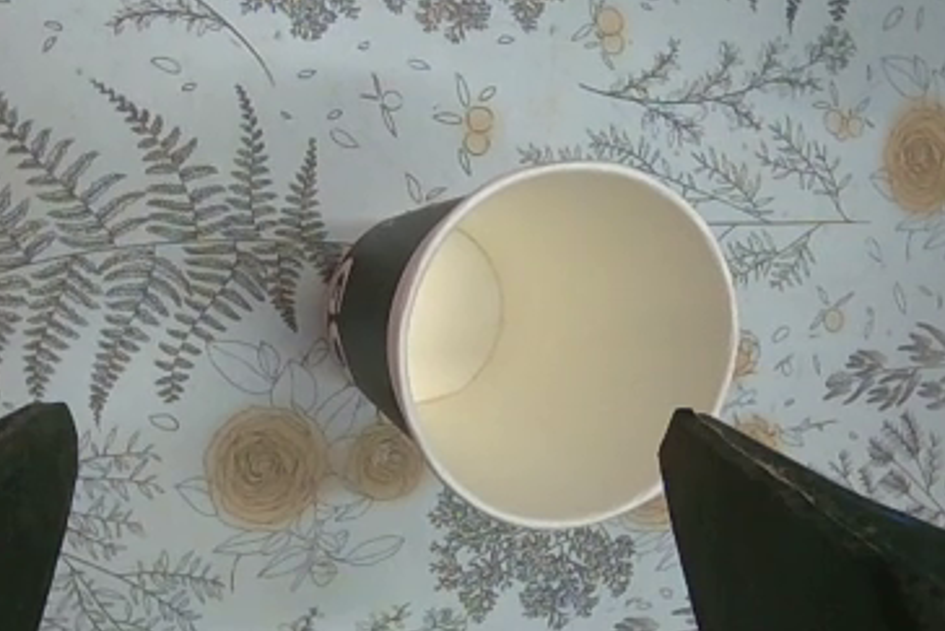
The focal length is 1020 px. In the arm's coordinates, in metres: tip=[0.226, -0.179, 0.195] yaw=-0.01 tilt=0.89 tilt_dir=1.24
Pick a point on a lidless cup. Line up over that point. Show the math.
Lidless cup: at (567, 344)
Going straight down, the gripper lands at: (164, 346)
Offset right in the picture ≈ 0.114 m
Offset up in the picture ≈ 0.001 m
Picture right, in the arm's axes = (cos(yaw), sin(yaw)) = (cos(-0.01), sin(-0.01)) = (1.000, -0.010)
Picture up, in the arm's axes = (-sin(yaw), cos(yaw)) = (0.010, 1.000)
Move = offset right × picture right + offset up × picture up = 0.114 × (1.000, -0.010) + 0.001 × (0.010, 1.000) = (0.114, 0.000) m
Goal = tip + move = (0.226, -0.179) + (0.114, 0.000) = (0.340, -0.179) m
Distance to move = √(0.114² + 0.000²) = 0.114 m
Already lined up (within 0.02 m)? 0.114 ≥ 0.02, so no
